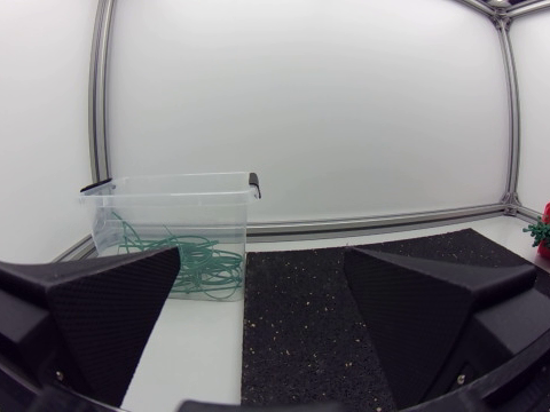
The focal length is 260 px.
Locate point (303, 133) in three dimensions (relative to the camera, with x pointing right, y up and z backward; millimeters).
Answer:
(68, 173, -603)

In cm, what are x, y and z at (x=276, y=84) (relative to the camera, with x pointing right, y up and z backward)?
(0.6, 28.7, -56.5)

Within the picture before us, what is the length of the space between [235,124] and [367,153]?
1.114ft

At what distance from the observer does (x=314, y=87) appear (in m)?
0.575

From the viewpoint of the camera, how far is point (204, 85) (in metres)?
0.550

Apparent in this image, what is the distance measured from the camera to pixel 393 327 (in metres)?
0.069

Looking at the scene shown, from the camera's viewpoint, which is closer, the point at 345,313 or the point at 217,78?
the point at 345,313

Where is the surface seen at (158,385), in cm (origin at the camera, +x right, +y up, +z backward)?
(-11.9, -19.5, -20.9)

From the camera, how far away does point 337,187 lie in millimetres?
646

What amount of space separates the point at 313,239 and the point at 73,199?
0.571m

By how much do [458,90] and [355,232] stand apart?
0.561 metres

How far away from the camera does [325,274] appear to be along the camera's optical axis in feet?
1.423

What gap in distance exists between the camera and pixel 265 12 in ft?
1.672

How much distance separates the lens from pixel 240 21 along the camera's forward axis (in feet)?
1.679

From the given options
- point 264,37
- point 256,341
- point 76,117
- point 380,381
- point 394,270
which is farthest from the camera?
point 264,37

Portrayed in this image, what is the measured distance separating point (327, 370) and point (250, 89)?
1.860 feet

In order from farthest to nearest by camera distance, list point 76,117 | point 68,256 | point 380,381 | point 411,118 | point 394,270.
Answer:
1. point 411,118
2. point 76,117
3. point 68,256
4. point 380,381
5. point 394,270

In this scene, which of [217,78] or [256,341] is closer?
[256,341]

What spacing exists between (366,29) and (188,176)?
0.583 m

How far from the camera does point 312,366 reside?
0.785 feet

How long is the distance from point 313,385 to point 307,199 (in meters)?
0.478

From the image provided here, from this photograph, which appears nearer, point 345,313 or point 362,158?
point 345,313

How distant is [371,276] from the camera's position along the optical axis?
8.5 cm
